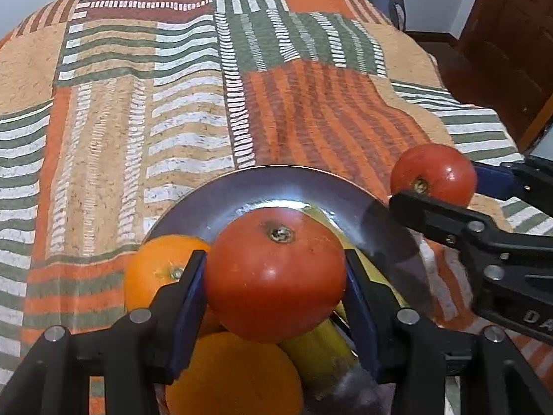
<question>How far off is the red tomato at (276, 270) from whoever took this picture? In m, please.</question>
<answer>0.087 m</answer>
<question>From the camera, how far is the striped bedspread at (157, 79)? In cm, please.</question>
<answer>29.5 cm</answer>
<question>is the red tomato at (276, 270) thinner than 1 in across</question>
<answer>no</answer>
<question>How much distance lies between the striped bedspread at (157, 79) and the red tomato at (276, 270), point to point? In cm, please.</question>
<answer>27.7 cm</answer>
